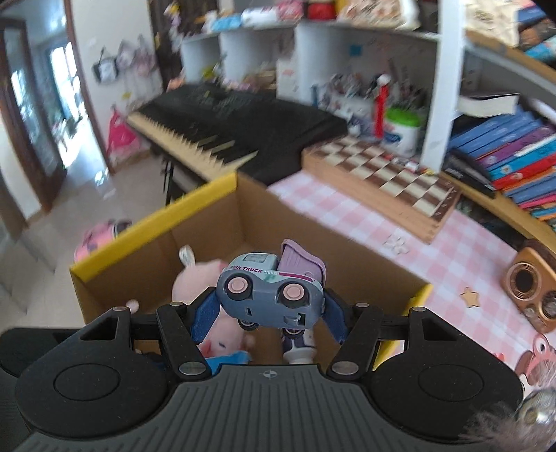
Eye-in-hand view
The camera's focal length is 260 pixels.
estimated depth of the point at (465,205) (m) = 0.41
farther one between the point at (217,335) and the point at (57,259) = point at (57,259)
the point at (194,252) z distance from camera (m) = 0.31
depth to the point at (156,202) (m) = 1.73
measured depth of the point at (144,175) (m) = 2.06
the point at (141,49) z distance from camera (m) = 1.66
the point at (57,259)–the point at (156,202) distance (m) = 0.88
